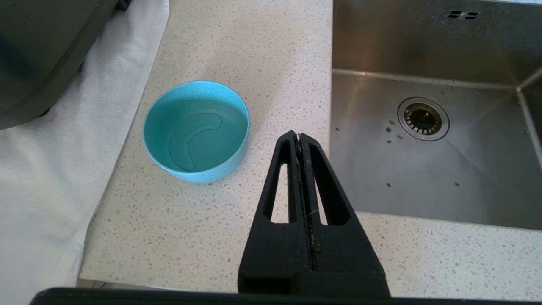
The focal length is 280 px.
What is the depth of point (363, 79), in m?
0.679
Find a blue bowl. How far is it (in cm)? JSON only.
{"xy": [196, 129], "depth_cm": 33.9}
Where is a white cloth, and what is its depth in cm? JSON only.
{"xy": [42, 190], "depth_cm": 31.1}
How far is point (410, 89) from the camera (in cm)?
67.0
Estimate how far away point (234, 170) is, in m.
0.329
